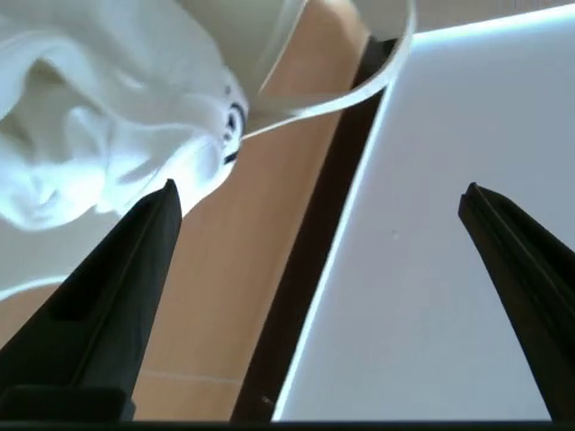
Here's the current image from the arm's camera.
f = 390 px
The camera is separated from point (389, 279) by 68.4 cm.
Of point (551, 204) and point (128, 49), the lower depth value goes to point (128, 49).
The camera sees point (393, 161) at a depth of 77.6 cm.
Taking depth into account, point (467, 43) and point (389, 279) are 50.0 cm apart.
